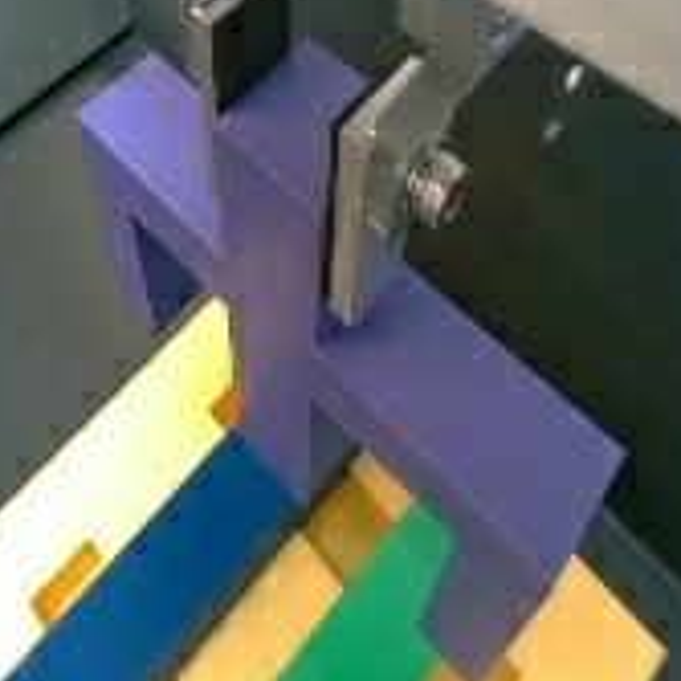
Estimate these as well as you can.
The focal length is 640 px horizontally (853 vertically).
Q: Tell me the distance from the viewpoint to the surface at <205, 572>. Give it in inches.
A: The camera sees the surface at <205, 572> at a depth of 9.6 in.
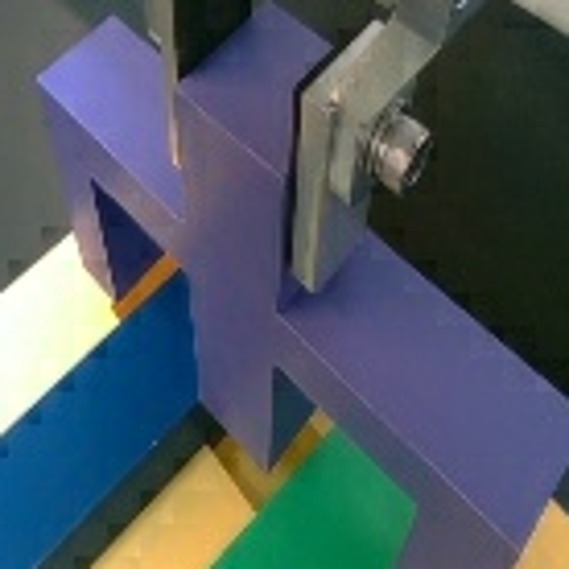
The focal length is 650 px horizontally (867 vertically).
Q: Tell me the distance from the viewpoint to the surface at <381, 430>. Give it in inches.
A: The camera sees the surface at <381, 430> at a depth of 5.7 in.
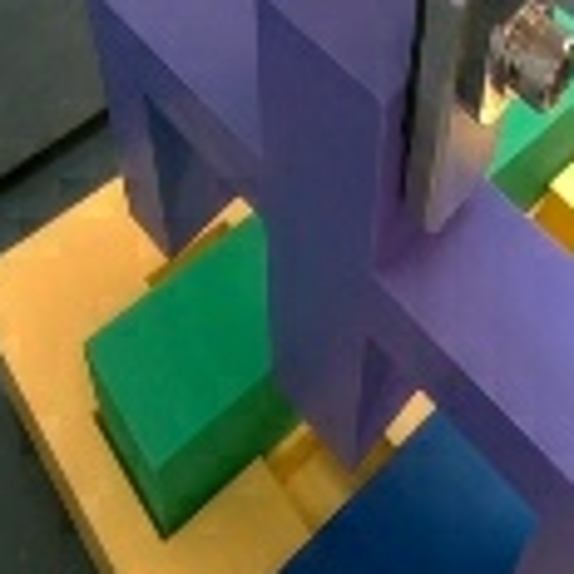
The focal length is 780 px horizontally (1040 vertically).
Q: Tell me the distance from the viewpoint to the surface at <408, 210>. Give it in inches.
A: The camera sees the surface at <408, 210> at a depth of 5.6 in.
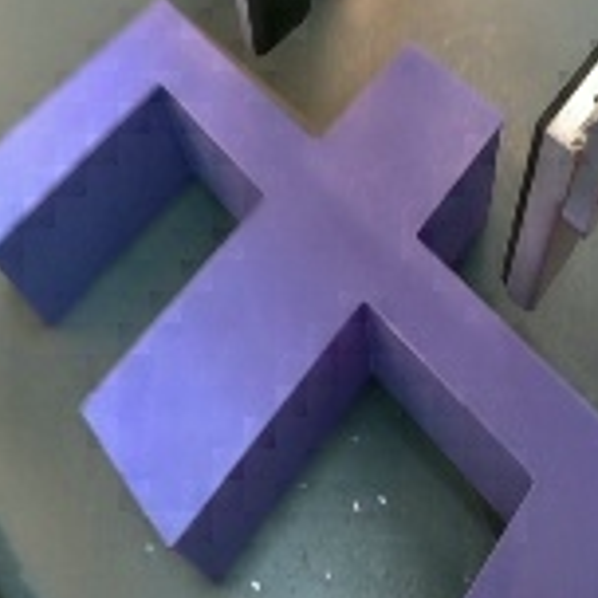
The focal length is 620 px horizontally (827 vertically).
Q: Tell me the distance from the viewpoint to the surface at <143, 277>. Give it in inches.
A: The camera sees the surface at <143, 277> at a depth of 6.9 in.
